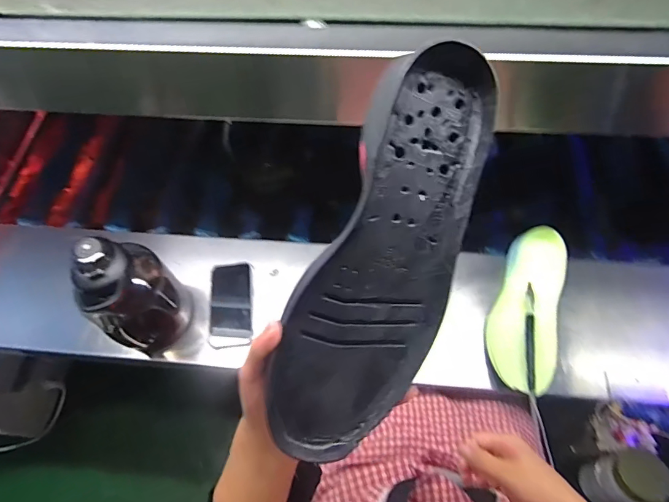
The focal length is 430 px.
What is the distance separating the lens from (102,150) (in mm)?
1107

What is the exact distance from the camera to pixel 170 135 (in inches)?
42.40

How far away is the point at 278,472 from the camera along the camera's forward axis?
0.356 meters

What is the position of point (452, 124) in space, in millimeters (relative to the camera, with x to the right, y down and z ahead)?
(90, -96, 323)

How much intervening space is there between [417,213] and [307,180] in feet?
1.709

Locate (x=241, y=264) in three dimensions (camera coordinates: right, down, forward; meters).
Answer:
(-0.166, 0.025, 0.763)

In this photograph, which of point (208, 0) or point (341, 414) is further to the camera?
point (208, 0)

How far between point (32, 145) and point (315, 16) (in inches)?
38.69

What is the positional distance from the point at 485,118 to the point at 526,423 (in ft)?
1.799

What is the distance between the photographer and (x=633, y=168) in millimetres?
938

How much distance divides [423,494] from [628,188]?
0.817m

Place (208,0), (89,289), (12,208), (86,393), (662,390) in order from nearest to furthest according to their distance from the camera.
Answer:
1. (208,0)
2. (89,289)
3. (662,390)
4. (12,208)
5. (86,393)

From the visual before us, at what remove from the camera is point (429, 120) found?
321 millimetres

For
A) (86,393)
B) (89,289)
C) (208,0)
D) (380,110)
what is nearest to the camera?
(380,110)

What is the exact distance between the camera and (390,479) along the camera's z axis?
0.596 m

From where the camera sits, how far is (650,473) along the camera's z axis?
2.007ft

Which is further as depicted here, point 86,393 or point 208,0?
point 86,393

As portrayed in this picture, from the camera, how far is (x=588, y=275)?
2.419 ft

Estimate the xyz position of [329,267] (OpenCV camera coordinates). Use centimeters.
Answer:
(-0.4, 1.3, 31.9)

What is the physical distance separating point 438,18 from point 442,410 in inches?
21.79

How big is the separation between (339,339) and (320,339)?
0.014 meters

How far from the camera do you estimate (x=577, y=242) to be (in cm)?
88.1

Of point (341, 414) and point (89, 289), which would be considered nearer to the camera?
point (341, 414)
